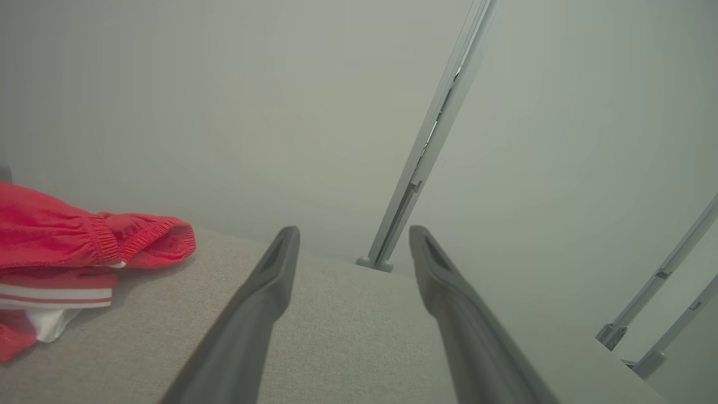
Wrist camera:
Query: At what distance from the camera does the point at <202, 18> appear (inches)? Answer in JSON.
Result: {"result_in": 21.6}
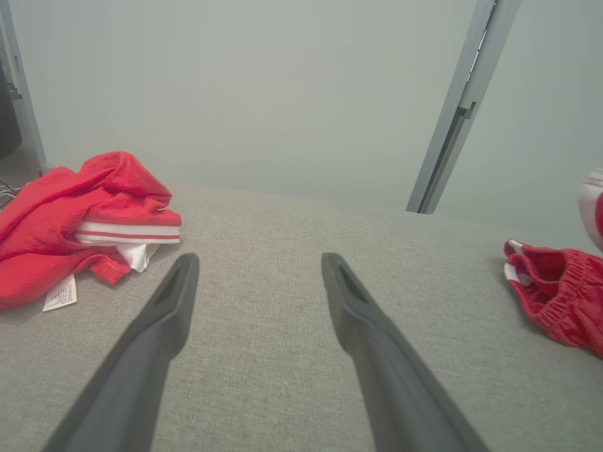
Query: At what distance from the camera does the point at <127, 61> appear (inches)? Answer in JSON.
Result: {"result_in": 24.4}
